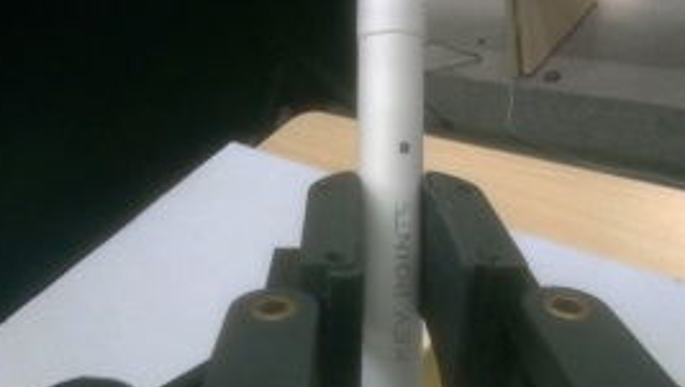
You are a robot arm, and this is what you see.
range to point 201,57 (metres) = 1.04
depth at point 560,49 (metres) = 1.79
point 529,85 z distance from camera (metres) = 1.67
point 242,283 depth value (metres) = 0.40
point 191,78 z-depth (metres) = 1.03
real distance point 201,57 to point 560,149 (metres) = 0.95
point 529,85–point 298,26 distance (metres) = 0.76
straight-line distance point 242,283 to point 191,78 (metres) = 0.72
